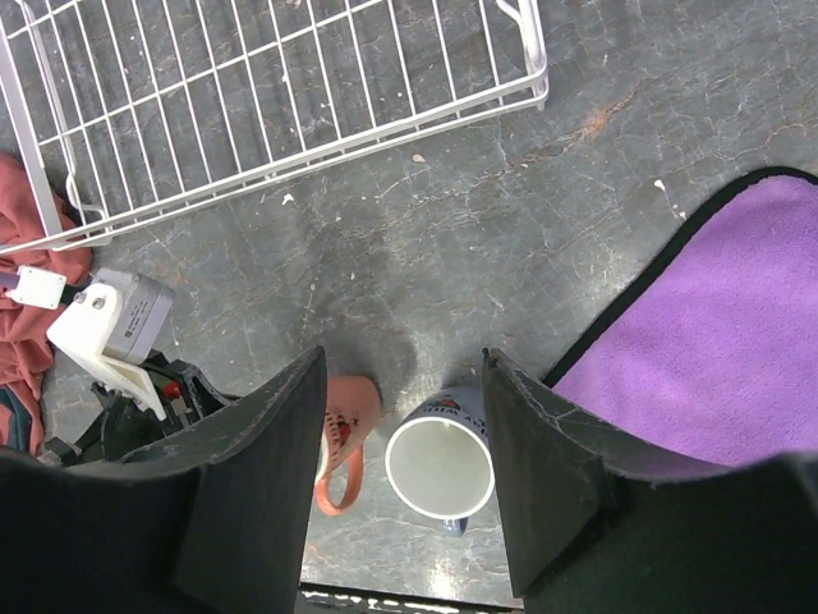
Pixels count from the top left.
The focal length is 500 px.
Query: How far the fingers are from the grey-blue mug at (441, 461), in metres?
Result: 0.191
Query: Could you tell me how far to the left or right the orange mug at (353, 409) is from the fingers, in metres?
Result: left by 0.037
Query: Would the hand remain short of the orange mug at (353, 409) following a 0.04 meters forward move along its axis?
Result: yes
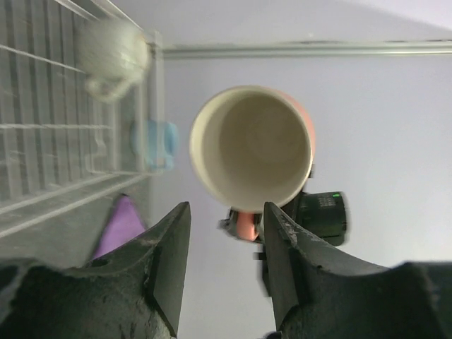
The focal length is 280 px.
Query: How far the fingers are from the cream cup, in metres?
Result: 0.344
